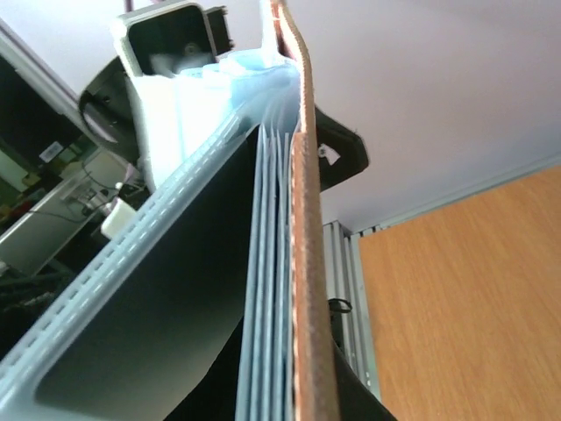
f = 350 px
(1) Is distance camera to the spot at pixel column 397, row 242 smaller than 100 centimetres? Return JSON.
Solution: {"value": true}
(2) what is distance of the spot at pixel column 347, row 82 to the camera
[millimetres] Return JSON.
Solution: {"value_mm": 597}
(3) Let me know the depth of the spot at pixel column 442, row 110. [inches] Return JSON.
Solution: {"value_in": 24.3}
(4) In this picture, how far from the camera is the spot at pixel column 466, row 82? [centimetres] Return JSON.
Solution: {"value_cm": 58.0}
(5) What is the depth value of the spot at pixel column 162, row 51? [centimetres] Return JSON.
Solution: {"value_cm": 16.7}
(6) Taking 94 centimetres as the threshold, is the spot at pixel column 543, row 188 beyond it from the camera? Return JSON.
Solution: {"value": false}
